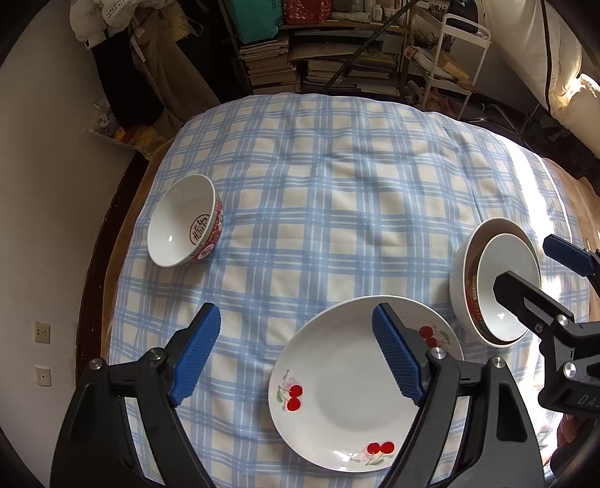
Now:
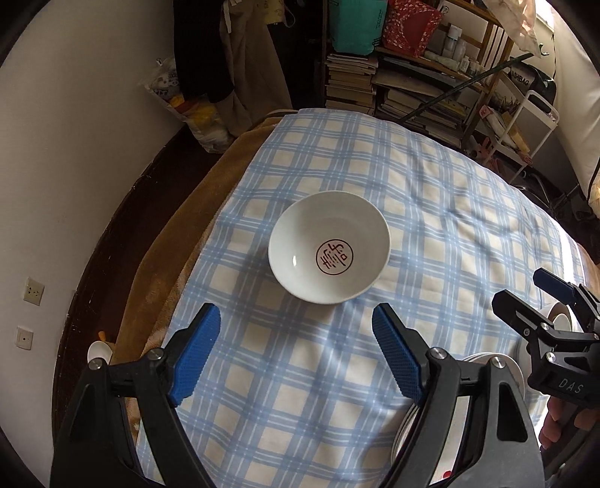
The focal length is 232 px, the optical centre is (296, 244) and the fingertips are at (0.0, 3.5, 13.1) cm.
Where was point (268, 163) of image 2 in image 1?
[167, 170]
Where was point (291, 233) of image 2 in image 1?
[168, 220]
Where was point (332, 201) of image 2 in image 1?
[184, 186]
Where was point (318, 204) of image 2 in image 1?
[178, 192]
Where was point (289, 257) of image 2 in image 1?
[164, 239]
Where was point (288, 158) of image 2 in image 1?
[180, 161]
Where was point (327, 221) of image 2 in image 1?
[187, 202]
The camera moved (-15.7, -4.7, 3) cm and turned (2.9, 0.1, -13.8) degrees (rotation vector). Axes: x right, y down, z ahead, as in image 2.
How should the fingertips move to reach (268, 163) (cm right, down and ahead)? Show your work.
Same point in image 1: (167, 170)
Lens distortion: too large to triangulate
Depth by eye ≈ 33.8 cm
Right of the camera ≈ -4.4 cm
Down from the camera ≈ -12.3 cm
Offset = (right, down, depth) - fingertips = (-4.4, -12.3, 33.8) - (0.0, 3.5, 13.1) = (-4.4, -15.8, 20.7) cm
Would closing now pinch that exact spot? no
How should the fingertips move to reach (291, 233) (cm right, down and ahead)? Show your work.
Same point in image 1: (168, 220)
Lens distortion: too large to triangulate
Depth by eye ≈ 24.0 cm
Right of the camera = (x - centre x) × depth / focal length = (291 - 296) × 24.0 / 232 = -0.5 cm
Down from the camera = (y - centre y) × depth / focal length = (233 - 244) × 24.0 / 232 = -1.1 cm
Offset = (right, down, depth) - fingertips = (-0.5, -1.1, 24.0) - (0.0, 3.5, 13.1) = (-0.5, -4.6, 10.9) cm
Would closing now pinch that exact spot? no
